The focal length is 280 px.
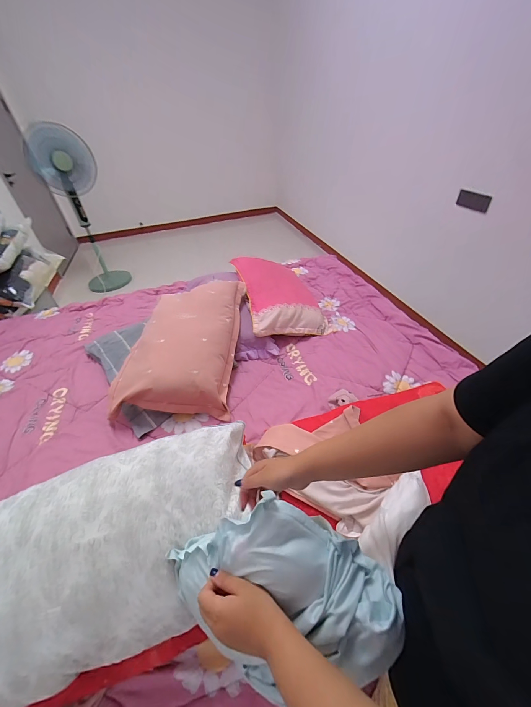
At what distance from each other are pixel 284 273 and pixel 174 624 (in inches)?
53.76

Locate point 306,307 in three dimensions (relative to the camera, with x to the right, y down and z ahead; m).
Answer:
(0.177, -0.202, 1.230)

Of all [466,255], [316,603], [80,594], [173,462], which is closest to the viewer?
[316,603]

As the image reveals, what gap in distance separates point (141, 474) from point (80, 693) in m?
0.395

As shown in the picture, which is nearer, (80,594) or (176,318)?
(80,594)

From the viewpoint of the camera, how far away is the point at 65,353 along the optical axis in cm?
128.2

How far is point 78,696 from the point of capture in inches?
20.22

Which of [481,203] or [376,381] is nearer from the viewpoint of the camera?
[376,381]

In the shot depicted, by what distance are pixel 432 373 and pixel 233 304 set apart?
797 millimetres

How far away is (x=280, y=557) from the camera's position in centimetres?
35.8

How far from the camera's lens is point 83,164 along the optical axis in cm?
218.8

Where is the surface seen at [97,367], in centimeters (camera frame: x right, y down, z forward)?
(-71.4, 5.9, 120.6)

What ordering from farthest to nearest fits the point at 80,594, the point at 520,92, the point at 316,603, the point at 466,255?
the point at 466,255 → the point at 520,92 → the point at 80,594 → the point at 316,603

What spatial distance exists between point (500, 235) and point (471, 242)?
4.99 inches

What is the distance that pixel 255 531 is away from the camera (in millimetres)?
368

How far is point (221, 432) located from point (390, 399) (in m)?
0.559

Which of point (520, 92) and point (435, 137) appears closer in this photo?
point (520, 92)

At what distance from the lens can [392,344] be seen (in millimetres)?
1161

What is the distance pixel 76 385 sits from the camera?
1.146 m

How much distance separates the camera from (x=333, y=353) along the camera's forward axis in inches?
45.75

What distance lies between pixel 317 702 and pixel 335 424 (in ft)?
2.016

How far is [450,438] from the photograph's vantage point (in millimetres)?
355

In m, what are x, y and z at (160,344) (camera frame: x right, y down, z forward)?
(-0.371, -0.033, 1.000)
